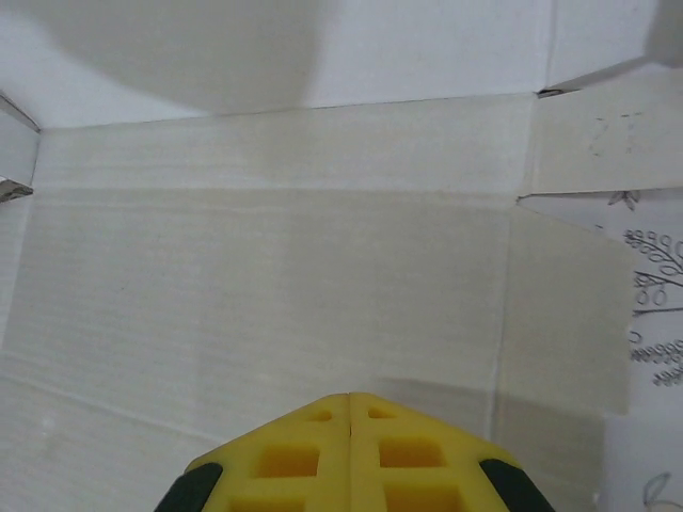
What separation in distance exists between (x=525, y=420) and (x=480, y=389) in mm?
12

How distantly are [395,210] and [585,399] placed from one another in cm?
6.5

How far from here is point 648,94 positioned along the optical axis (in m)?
0.096

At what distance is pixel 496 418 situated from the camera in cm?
10.1

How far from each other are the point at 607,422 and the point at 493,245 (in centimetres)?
4.7

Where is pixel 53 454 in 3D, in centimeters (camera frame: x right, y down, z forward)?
(-11.1, 7.6, 15.8)

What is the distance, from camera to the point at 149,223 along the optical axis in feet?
0.492

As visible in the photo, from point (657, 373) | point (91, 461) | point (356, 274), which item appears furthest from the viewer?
point (91, 461)

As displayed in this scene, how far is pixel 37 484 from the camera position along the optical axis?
0.522 ft

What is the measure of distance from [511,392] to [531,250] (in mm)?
35

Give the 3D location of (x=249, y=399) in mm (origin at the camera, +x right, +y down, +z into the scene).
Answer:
(-29, 44, 128)

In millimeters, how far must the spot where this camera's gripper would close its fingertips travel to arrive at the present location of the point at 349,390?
23

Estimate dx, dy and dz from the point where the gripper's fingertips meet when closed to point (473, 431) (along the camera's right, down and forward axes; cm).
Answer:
(3.1, 0.8, 1.0)

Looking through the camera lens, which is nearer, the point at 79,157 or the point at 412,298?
the point at 412,298

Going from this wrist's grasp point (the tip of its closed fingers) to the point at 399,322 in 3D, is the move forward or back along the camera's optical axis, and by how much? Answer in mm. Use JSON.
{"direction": "forward", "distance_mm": 19}

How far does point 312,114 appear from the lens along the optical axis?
0.129 m

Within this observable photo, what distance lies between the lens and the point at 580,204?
0.099 metres

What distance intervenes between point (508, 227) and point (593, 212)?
0.019 meters

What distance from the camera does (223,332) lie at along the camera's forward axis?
0.134 meters

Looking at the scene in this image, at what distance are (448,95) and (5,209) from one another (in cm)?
19.4

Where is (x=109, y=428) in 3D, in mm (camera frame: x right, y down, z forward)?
(-85, 62, 148)

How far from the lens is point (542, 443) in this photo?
3.83 inches

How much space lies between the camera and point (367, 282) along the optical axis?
11.7cm

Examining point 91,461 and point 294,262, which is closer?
point 294,262

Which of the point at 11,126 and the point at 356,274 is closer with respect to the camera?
the point at 356,274

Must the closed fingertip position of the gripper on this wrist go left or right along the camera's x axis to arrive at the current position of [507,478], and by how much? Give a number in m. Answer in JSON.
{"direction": "right", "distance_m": 0.022}

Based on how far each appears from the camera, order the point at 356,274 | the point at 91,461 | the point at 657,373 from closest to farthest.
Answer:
the point at 657,373, the point at 356,274, the point at 91,461
